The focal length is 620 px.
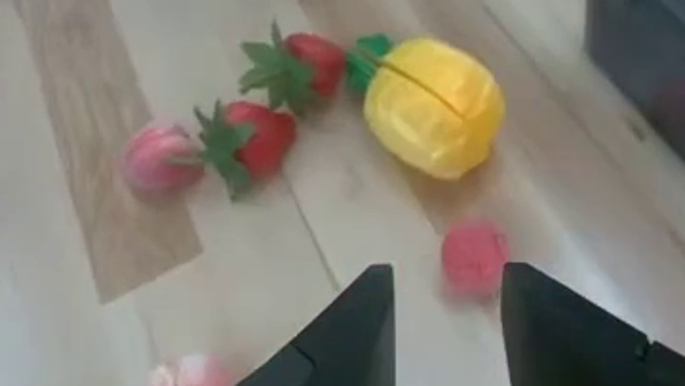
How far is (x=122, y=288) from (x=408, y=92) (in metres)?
0.142

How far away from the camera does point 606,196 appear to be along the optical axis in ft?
0.782

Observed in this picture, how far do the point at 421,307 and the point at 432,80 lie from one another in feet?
0.279

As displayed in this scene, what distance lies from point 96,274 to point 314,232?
0.309 ft

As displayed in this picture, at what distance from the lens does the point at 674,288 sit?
0.219 metres

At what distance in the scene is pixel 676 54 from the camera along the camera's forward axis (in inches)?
8.06

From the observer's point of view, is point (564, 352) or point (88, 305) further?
point (88, 305)

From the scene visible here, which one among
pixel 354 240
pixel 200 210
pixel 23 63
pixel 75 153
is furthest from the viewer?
pixel 23 63

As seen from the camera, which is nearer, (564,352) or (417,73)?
(564,352)

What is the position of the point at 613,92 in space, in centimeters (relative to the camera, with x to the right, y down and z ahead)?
(11.7, -4.3, 25.7)

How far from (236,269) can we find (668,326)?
0.166 meters

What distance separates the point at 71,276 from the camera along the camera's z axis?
270mm

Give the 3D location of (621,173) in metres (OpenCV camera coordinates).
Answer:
(0.113, -0.008, 0.241)

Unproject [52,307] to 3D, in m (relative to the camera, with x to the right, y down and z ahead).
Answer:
(-0.119, 0.047, 0.265)

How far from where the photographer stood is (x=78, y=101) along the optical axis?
311 millimetres

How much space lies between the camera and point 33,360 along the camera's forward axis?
0.841 ft

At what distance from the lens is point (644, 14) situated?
0.688 ft

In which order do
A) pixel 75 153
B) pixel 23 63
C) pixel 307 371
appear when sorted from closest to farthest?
pixel 307 371 → pixel 75 153 → pixel 23 63

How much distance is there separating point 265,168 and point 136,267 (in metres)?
0.068

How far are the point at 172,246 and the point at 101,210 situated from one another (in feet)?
0.132

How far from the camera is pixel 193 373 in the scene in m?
0.218

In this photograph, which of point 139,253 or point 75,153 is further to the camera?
point 75,153

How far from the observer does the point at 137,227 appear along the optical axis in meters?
0.274
